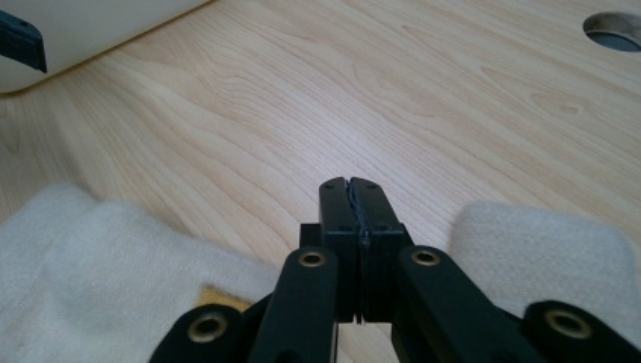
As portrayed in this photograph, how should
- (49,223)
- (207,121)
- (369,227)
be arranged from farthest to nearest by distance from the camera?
1. (207,121)
2. (49,223)
3. (369,227)

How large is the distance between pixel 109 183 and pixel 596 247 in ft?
0.915

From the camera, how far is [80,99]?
257 millimetres

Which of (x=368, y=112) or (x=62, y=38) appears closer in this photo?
(x=368, y=112)

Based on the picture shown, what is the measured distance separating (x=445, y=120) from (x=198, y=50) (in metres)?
0.207

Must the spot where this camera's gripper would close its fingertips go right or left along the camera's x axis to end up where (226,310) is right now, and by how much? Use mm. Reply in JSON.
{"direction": "left", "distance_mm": 26}

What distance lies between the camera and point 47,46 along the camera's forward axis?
0.262 m

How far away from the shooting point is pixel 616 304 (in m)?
0.150

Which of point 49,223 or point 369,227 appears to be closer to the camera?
point 369,227

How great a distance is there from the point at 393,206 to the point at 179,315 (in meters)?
0.125

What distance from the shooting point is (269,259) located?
0.173 metres

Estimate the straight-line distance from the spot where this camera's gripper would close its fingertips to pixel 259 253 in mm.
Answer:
80

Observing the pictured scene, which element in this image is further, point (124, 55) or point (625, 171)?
point (124, 55)

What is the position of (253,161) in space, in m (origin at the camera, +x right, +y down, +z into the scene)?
(-0.042, -0.014, 0.208)

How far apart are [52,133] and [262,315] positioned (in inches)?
10.29

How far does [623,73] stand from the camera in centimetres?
22.3

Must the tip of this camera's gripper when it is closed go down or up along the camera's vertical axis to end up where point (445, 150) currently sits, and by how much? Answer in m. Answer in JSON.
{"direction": "up", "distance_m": 0.028}

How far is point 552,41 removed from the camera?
0.245 m

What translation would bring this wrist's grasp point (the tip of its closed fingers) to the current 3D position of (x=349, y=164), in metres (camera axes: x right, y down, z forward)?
(0.010, -0.019, 0.089)

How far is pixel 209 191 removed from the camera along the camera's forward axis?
19.9 cm

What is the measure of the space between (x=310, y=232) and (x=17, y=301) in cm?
18.3

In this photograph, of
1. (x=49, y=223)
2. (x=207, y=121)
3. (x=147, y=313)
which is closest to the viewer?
(x=147, y=313)

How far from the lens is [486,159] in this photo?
19.6 cm

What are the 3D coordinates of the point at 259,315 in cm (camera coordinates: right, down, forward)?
(-1.2, 2.6, 6.4)

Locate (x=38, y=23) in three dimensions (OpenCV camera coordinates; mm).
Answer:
(-216, -122, 251)

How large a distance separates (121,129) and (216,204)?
0.346 feet

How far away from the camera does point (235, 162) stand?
0.209m
